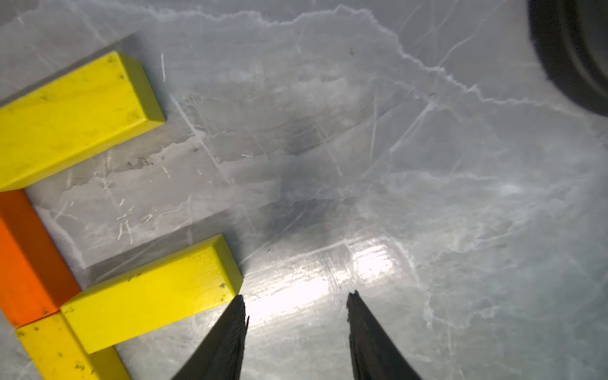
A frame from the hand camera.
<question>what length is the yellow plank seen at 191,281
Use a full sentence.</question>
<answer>The longest measurement of the yellow plank seen at 191,281 is around 9.2 centimeters.</answer>
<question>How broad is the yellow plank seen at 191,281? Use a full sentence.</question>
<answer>The span of the yellow plank seen at 191,281 from edge to edge is 3.1 centimeters.</answer>
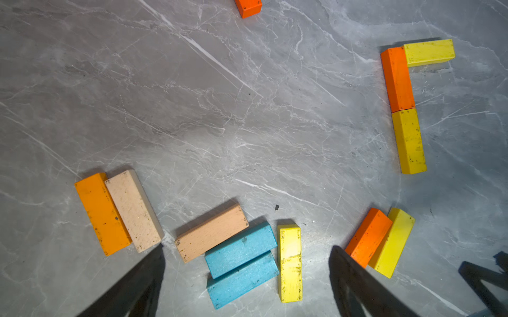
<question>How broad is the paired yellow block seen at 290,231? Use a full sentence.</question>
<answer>The span of the paired yellow block seen at 290,231 from edge to edge is 3.1 centimeters.</answer>
